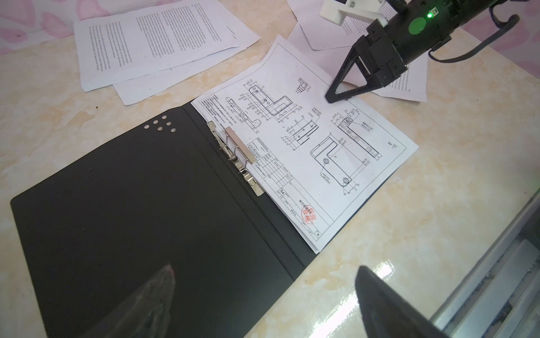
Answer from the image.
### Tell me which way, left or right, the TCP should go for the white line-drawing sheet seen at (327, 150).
The answer is right.

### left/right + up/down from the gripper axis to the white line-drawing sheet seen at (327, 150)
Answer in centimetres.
Move the gripper 10.6 centimetres to the right and 2.4 centimetres down.

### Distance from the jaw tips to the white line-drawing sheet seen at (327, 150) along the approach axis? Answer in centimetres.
That'd be 22.0 centimetres.

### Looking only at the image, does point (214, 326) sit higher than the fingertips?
No.

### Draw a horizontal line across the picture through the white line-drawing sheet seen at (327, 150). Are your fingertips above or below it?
The fingertips appear below the white line-drawing sheet seen at (327, 150) in the picture.

